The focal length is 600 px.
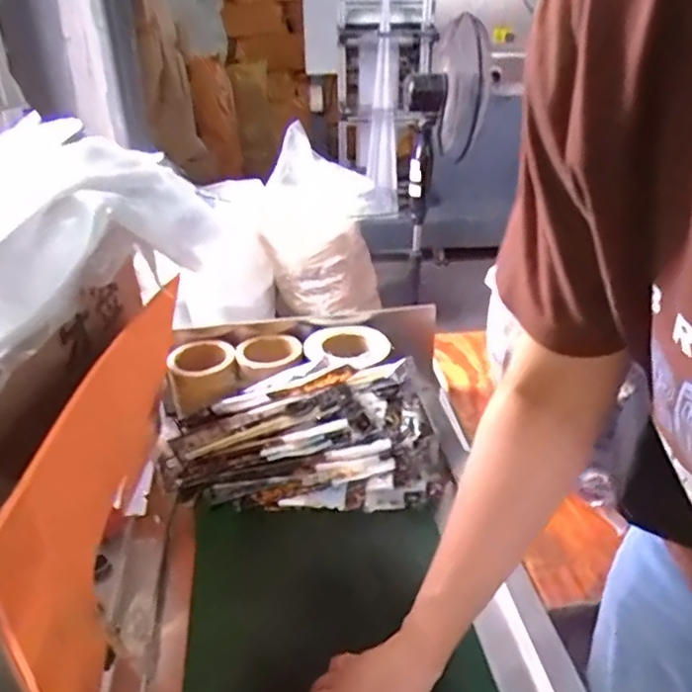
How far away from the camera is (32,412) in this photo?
55.4cm

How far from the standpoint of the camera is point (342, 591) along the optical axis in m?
0.758

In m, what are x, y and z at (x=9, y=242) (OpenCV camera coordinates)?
(-0.253, -0.078, 0.450)

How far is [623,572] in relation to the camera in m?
0.546

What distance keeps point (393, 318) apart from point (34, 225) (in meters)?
0.621

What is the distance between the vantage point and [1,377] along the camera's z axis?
46.9cm

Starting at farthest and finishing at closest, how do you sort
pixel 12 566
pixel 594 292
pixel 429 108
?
pixel 429 108
pixel 12 566
pixel 594 292

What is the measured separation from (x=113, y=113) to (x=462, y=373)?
5.767 ft

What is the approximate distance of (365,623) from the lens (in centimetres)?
75.4

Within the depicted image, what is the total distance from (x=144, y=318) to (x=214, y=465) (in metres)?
0.226

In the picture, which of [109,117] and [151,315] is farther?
[109,117]

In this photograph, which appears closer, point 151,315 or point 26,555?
point 26,555

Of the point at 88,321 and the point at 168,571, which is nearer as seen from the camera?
the point at 88,321

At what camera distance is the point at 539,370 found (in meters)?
0.418

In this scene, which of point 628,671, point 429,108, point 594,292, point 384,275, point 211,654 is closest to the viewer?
point 594,292

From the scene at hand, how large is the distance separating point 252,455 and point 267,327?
0.768 feet

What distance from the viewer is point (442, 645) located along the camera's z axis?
1.479ft

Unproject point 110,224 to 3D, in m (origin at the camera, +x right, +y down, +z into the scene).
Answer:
(-0.202, -0.104, 0.515)

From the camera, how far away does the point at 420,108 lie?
1.880 meters

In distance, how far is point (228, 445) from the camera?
80.3cm

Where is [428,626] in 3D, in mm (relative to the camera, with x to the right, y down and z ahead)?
(62, 211, 452)

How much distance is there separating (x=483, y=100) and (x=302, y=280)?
0.850 metres

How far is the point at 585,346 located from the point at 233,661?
589mm
